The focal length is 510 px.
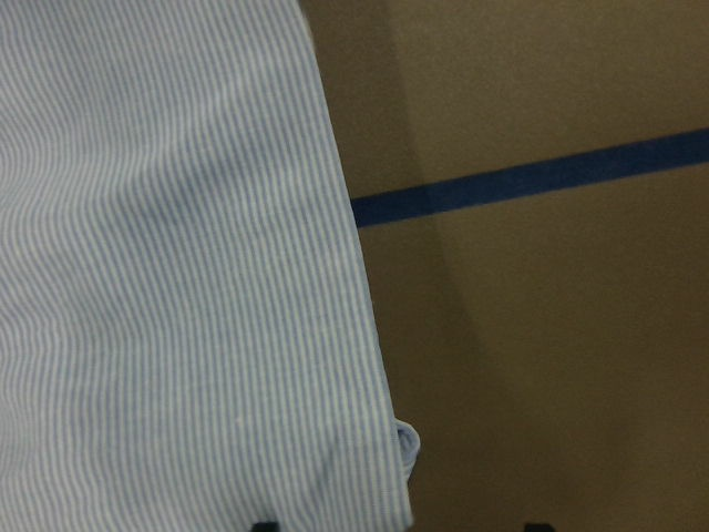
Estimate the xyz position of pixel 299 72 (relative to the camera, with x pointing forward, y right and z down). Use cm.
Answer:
(16.0, -1.8, -6.0)

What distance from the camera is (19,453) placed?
176 millimetres

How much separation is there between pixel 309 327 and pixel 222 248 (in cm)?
3.8

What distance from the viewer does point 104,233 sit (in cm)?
16.7

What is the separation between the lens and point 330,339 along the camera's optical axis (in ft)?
0.533

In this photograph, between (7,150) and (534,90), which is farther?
(7,150)

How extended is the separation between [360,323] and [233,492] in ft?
0.219

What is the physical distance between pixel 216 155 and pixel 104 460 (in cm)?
10.7

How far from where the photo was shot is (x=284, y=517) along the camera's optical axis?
158 mm

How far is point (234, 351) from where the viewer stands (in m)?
0.169

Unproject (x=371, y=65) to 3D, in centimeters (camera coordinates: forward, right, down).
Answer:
(16.6, 0.5, -6.4)

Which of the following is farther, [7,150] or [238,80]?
[7,150]

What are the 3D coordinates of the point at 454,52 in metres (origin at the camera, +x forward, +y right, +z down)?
(0.161, 0.031, -0.067)

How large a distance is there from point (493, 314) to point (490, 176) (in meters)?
0.044

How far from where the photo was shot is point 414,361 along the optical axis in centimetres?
17.0

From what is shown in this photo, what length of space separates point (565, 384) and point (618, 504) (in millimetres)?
42

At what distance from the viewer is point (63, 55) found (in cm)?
17.5

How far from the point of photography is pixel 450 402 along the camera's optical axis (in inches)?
6.65

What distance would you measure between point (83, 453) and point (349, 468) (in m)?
0.090

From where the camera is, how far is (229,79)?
6.33 inches
